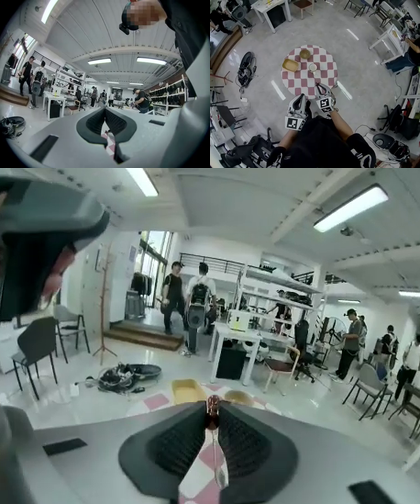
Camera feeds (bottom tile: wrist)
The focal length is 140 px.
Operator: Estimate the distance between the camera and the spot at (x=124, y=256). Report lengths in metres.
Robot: 3.18
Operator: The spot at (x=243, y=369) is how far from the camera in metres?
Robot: 2.45
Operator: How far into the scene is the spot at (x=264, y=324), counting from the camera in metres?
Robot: 6.67
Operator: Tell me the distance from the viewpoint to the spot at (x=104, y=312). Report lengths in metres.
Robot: 2.64
